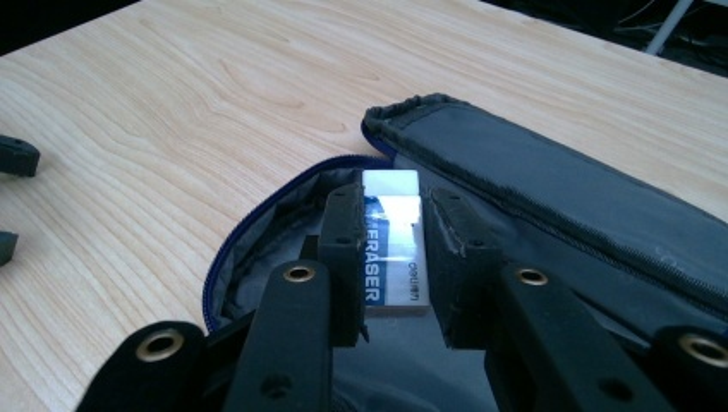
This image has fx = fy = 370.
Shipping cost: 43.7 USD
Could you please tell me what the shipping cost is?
The shipping cost is 43.7 USD.
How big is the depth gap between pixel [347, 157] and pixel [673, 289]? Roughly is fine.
Approx. 53 mm
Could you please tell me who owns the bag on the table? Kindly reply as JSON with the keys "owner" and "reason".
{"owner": null, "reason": "The photo doesn't show who owns the bag, so I can't tell."}
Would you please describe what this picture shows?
A black gripper holds a white and blue eraser above an open dark grey bag with a zipper, which lies on a light wooden table.
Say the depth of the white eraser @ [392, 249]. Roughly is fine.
Approx. 92 mm
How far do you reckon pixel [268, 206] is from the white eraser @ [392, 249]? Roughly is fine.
Approx. 85 mm
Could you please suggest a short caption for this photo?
Gripper holding an eraser over an open bag
